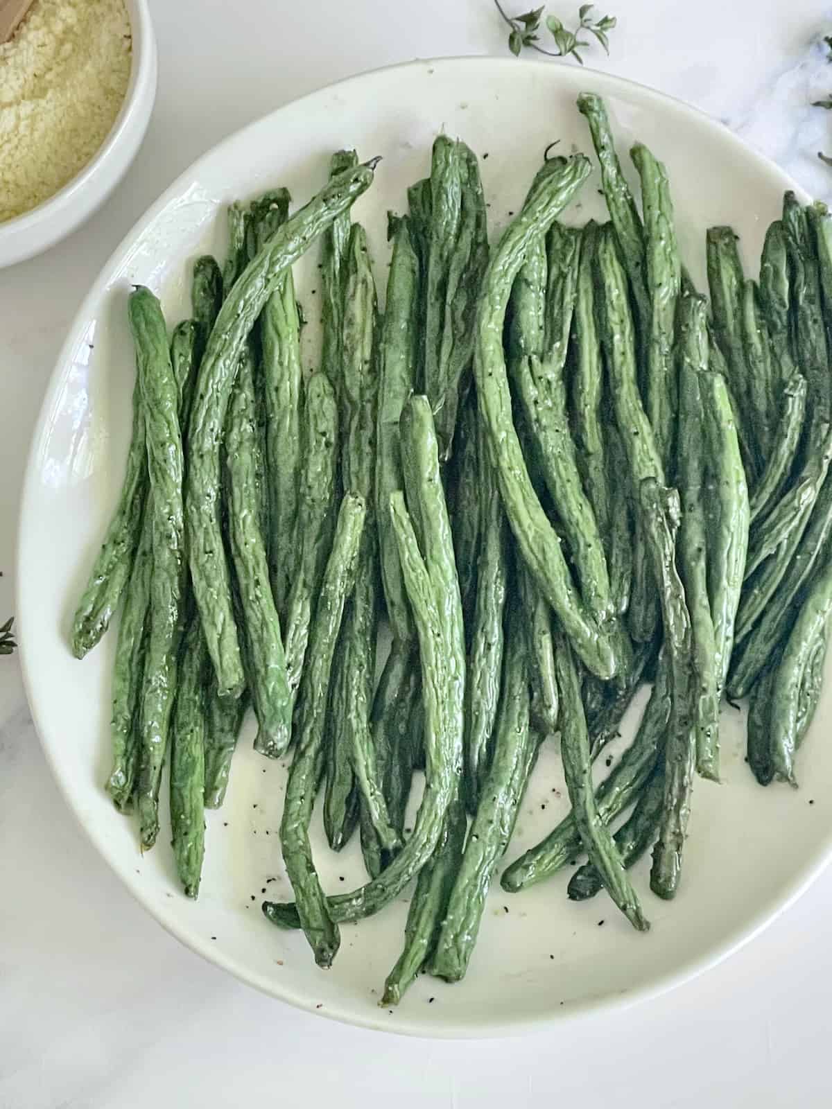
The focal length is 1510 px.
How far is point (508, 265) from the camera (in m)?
0.40
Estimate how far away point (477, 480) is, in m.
0.41
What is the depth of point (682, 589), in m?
0.39
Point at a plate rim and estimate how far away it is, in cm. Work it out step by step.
Pixel: (28, 660)
Opposite edges: (321, 88), (434, 1033)
Span in the image = sqrt((434 - 321)**2 + (1033 - 88)**2) = 952 px
Actual span ~ 24.7 cm
Depth = focal length * actual span / span in the image = 1510 * 24.7 / 952 = 39.2 cm
